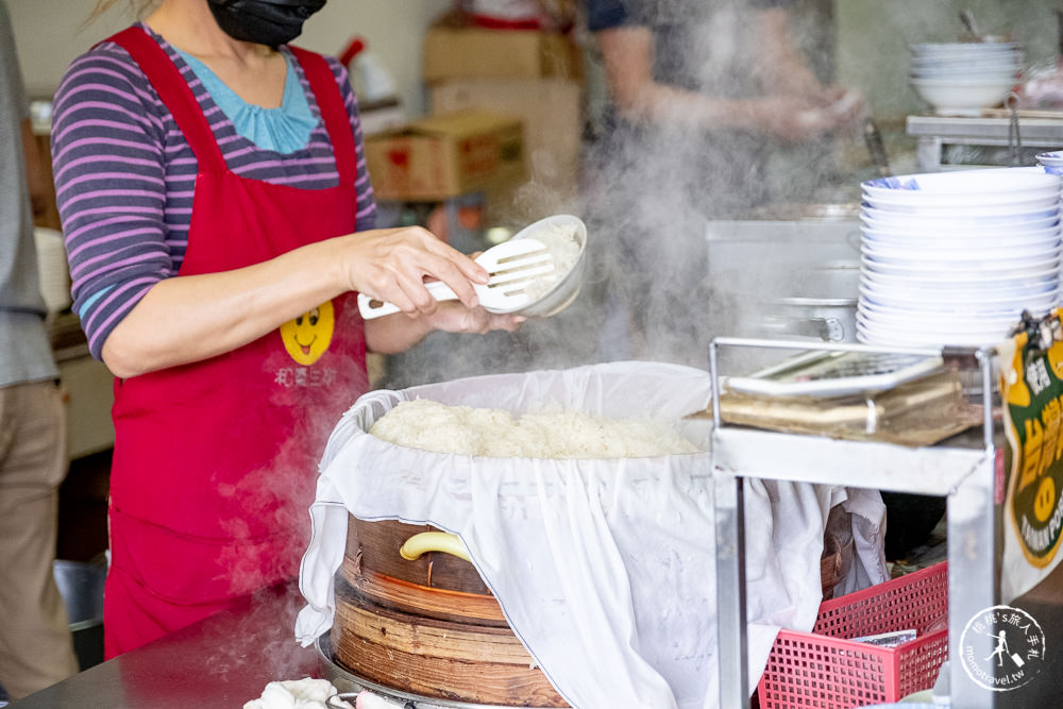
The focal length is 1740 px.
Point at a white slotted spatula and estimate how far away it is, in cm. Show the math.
Pixel: (496, 289)
Endpoints: (363, 315), (552, 262)
Size in pixels = sqrt((552 - 363)^2 + (315 - 262)^2) = 196 px
Actual size: about 21.4 cm
Distance from the camera = focal length * actual size / size in pixels = 1740 * 21.4 / 196 = 190.0 cm
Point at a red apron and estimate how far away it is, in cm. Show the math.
Pixel: (236, 402)
Endpoints: (185, 623), (296, 53)
Size in pixels = sqrt((296 - 185)^2 + (623 - 53)^2) = 581 px
Actual size: about 69.6 cm
Distance from the camera = focal length * actual size / size in pixels = 1740 * 69.6 / 581 = 208.4 cm
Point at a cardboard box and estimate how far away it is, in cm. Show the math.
Pixel: (445, 155)
Endpoints: (369, 170), (522, 142)
Size in pixels = sqrt((522 - 369)^2 + (170 - 142)^2) = 156 px
Actual size: about 39.6 cm
Distance from the camera = focal length * actual size / size in pixels = 1740 * 39.6 / 156 = 441.7 cm
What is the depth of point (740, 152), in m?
3.136
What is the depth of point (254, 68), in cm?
217.4
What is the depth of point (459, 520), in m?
1.677
